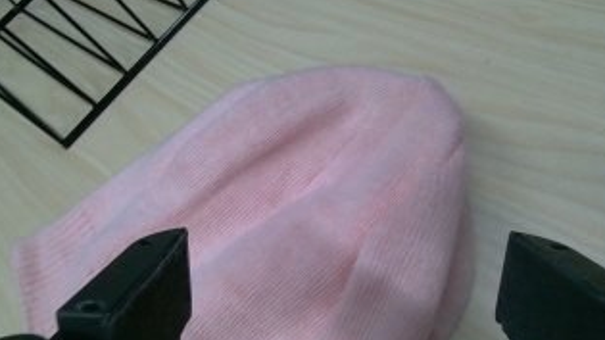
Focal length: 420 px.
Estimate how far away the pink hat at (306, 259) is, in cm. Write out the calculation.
Physical size: about 20.9 cm
Opposite edges: (16, 271), (469, 253)
Size in pixels = sqrt((469 - 16)^2 + (271 - 253)^2) = 453 px
Distance = focal length * physical size / size in pixels = 420 * 20.9 / 453 = 19.4 cm
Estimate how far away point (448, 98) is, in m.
0.166
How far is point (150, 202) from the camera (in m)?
0.193
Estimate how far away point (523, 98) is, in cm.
19.6
